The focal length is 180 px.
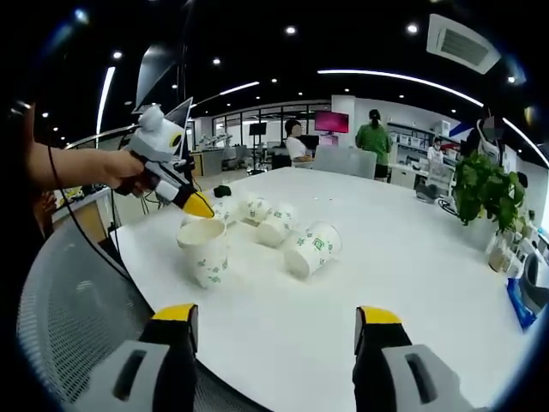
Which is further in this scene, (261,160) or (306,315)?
(261,160)

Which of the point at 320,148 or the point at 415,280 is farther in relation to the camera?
the point at 320,148

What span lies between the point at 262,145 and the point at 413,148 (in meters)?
4.235

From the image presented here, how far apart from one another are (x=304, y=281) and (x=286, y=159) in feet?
13.678

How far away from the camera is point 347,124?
2.564 m

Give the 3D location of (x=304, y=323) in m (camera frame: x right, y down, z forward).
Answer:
(0.038, 0.127, 0.201)

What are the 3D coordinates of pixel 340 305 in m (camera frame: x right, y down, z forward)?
(0.092, 0.117, 0.222)

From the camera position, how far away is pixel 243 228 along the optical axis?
1.421ft

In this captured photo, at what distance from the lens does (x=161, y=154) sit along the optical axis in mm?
214

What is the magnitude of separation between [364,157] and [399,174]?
67.52 inches

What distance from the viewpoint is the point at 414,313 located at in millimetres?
182

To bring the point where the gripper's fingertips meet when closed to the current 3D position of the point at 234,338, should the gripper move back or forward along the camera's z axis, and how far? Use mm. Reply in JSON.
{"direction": "forward", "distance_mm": 52}

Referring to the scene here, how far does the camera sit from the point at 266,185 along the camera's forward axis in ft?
2.631

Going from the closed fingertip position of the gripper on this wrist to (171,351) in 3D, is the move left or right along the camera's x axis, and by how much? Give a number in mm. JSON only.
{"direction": "left", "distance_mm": 56}

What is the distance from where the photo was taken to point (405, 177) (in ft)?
6.918

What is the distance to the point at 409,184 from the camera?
2.100m

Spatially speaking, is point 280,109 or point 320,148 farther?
point 280,109

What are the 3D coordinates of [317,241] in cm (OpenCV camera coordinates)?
(6.6, 3.0, 27.1)

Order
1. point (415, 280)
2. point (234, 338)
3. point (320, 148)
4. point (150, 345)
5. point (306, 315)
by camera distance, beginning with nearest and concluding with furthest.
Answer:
point (150, 345), point (234, 338), point (306, 315), point (415, 280), point (320, 148)

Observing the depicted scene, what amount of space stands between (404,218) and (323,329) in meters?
0.493

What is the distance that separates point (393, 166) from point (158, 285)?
9.520 ft

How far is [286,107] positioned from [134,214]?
508.2 centimetres

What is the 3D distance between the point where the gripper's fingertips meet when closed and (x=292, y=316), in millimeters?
108

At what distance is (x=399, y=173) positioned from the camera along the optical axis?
2149mm

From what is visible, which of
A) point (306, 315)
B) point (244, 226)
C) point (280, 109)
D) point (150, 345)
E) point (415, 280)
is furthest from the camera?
point (280, 109)

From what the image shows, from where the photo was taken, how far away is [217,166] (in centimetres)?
479.8

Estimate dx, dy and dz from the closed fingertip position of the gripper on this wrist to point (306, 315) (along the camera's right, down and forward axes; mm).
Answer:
(30, 67, 85)
